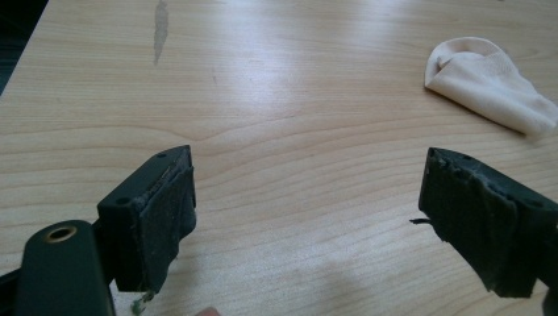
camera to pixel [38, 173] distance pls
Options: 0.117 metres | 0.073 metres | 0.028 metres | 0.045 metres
0.117 metres

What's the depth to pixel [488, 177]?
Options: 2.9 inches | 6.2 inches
2.9 inches

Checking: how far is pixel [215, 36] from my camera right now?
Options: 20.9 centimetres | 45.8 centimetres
20.9 centimetres

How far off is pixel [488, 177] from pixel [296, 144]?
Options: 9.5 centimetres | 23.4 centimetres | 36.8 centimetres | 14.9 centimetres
9.5 centimetres

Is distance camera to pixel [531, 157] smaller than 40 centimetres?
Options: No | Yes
Yes

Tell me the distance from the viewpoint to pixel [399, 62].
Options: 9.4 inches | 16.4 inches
9.4 inches

